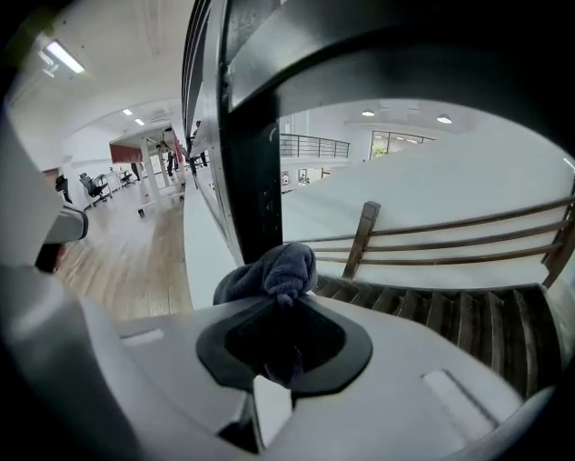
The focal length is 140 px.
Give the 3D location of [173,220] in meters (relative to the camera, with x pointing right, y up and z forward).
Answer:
(-0.850, 0.069, 0.852)

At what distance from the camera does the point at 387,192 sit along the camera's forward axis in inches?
45.81

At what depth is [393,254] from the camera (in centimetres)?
127.2

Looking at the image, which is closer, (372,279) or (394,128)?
(372,279)

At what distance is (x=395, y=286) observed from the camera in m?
1.267

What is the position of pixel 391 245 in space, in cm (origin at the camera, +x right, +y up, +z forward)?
(112.3, -17.3, 127.1)

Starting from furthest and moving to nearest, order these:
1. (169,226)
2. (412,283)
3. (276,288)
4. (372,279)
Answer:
1. (372,279)
2. (412,283)
3. (169,226)
4. (276,288)

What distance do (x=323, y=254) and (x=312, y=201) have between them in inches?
34.83

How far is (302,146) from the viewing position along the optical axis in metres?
5.173

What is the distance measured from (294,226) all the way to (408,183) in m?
1.987

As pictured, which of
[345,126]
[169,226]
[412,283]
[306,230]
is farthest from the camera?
[345,126]

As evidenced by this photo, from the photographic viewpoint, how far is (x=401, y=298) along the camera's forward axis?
1086 mm

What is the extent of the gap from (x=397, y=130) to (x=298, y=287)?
7.639 m

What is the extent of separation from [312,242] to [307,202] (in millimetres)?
683

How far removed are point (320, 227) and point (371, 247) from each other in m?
0.839

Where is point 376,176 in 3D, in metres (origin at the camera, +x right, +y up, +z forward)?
(0.908, 0.544, 1.204)

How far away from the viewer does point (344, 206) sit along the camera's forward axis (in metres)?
1.636

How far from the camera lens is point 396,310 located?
1.012m

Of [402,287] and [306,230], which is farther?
[306,230]

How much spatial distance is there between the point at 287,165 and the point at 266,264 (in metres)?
5.174

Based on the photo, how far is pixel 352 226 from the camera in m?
1.625

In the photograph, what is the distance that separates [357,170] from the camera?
134.8cm
